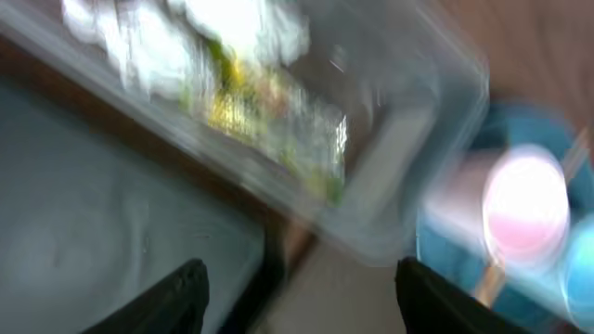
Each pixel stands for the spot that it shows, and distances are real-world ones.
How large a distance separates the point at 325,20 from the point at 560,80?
0.284m

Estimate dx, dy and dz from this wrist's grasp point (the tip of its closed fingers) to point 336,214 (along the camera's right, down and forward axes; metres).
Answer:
(0.023, -0.006, 0.084)

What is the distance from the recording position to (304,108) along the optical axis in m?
0.246

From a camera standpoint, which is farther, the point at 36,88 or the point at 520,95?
the point at 520,95

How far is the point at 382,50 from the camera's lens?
222 mm

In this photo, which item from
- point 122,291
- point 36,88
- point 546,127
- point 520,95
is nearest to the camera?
point 36,88

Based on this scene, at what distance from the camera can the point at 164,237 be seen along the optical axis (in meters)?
0.228

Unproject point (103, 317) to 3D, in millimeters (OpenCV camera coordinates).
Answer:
(-145, 111, 221)

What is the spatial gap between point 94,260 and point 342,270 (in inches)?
7.79

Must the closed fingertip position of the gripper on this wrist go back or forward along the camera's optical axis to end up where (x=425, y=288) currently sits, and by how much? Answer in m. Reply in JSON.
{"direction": "back", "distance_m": 0.020}

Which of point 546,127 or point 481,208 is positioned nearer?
point 481,208

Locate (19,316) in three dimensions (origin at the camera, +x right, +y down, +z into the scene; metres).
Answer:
(-0.193, 0.103, 0.206)

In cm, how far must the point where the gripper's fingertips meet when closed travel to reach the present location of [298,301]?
18.7

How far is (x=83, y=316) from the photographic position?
21.7 cm

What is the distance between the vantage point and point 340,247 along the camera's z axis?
10.61 inches

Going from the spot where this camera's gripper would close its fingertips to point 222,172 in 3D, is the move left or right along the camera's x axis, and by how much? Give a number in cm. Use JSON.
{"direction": "left", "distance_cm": 6.0}

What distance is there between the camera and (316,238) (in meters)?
0.262

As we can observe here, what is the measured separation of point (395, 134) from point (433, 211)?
0.271 feet

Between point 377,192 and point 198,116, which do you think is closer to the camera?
point 377,192

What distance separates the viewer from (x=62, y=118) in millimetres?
205

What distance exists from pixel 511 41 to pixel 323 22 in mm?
214

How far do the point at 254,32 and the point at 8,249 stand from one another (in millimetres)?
228

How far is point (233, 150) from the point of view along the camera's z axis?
239mm

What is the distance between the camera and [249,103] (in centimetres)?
23.2

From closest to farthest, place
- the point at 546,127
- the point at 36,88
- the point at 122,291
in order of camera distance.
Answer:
the point at 36,88 < the point at 122,291 < the point at 546,127

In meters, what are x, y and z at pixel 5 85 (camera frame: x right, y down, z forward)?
(-0.192, -0.053, 0.195)

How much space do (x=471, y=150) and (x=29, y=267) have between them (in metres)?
0.361
